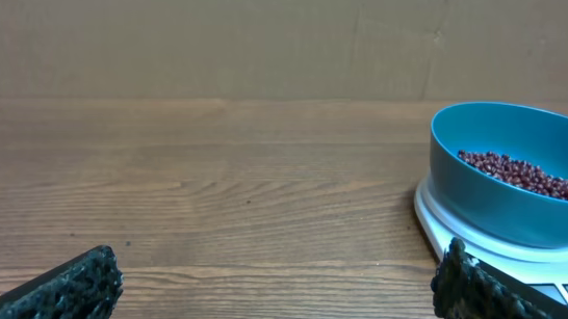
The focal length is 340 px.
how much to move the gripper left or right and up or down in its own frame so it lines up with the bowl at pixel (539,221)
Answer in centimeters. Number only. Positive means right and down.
[18.4, 8.3]
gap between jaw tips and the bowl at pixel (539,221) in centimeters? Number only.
23.7
